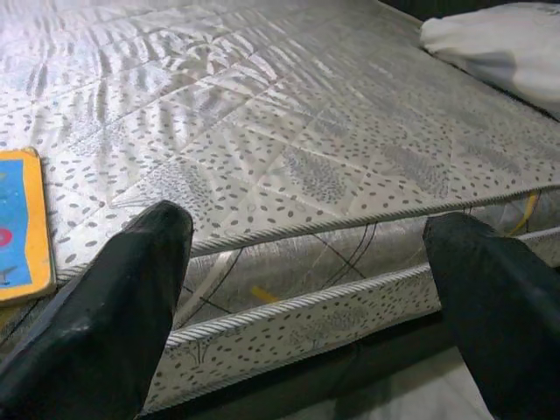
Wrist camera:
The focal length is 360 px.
**How far off is point (x=270, y=362) from whoever took this picture, in millimeters?**
406 millimeters

**How far off is point (x=126, y=171) from whoever took this picture, in millimeters?**
357 millimeters

**How far off is point (x=251, y=73) from whoever took this picture, in millimeters?**
621 millimeters

**How far off is point (x=220, y=86) from whoever took this picture, in millimeters?**
552 millimeters

